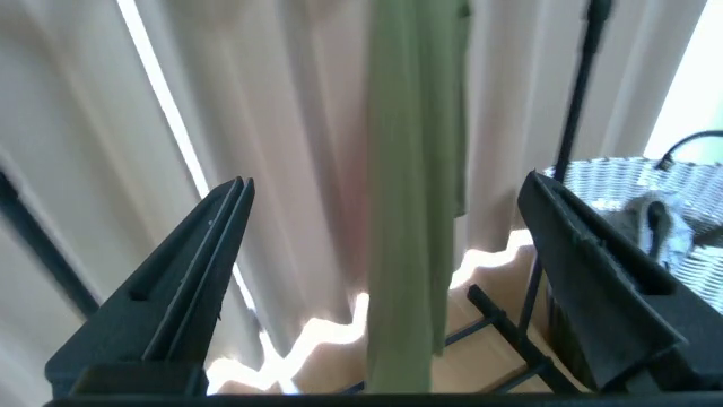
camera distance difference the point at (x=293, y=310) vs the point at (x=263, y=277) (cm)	12.5
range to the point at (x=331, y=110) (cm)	71.0
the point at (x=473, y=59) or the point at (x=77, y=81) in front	point at (x=77, y=81)
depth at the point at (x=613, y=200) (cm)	81.8
